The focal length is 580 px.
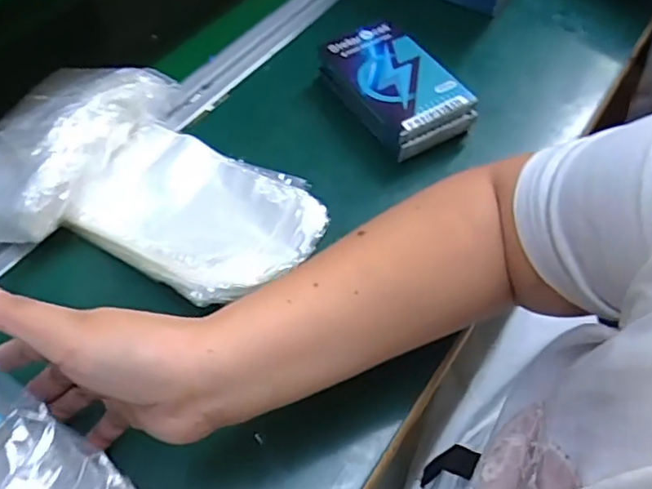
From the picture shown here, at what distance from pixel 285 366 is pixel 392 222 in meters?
0.099

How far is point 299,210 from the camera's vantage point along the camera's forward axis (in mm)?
429

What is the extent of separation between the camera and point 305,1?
63.3 cm

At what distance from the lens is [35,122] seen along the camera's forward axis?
0.434 m

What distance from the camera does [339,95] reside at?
51.2cm

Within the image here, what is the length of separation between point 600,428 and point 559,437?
3.2 cm

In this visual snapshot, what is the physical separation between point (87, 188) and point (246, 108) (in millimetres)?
174

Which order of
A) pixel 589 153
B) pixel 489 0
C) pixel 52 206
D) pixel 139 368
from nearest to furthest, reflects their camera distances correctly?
pixel 139 368, pixel 589 153, pixel 52 206, pixel 489 0

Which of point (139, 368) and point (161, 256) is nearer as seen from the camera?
point (139, 368)

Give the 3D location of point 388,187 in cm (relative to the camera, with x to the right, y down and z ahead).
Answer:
(5.3, -4.9, 48.7)

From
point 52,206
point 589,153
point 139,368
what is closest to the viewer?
point 139,368

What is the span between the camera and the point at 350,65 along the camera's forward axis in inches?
19.68

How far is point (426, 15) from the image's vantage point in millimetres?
637

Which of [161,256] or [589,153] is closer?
[589,153]

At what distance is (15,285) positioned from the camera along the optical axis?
43.4 centimetres

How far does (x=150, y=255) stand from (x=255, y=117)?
0.623ft

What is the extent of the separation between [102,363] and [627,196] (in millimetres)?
238

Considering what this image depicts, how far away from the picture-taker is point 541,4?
60.8cm

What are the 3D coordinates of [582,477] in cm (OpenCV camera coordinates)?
(10.6, 9.6, 23.6)

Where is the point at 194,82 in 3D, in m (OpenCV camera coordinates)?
(-0.126, -0.155, 0.550)

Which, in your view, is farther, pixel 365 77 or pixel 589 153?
pixel 365 77

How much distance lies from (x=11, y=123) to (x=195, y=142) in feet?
0.461

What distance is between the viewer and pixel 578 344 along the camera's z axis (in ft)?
0.966
